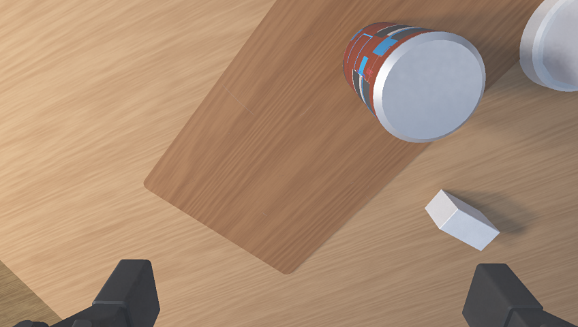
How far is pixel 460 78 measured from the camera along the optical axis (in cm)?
19.5

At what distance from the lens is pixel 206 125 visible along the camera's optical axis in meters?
0.33

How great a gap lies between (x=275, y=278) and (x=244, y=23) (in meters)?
0.29

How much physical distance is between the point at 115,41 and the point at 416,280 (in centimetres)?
42.0

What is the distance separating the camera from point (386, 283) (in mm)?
425

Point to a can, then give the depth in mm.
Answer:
(415, 79), 194 mm

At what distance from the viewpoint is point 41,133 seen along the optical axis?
334 mm

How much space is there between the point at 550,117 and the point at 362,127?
186 millimetres

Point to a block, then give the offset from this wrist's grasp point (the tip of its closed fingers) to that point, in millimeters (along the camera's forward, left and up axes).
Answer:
(461, 220), offset (221, -164, -14)

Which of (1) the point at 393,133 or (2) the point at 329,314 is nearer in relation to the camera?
(1) the point at 393,133

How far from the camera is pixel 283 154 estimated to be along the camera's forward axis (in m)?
0.35

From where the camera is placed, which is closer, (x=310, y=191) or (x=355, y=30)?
(x=355, y=30)

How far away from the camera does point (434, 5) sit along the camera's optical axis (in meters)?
0.29

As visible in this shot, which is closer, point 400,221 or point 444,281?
point 400,221

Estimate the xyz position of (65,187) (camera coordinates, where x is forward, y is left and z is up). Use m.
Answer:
(0.360, 0.237, -0.026)

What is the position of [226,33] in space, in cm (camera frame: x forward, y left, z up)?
(29.8, 5.5, 11.4)

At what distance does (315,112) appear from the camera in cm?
32.8

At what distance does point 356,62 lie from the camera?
0.820 feet

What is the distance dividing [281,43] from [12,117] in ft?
0.88
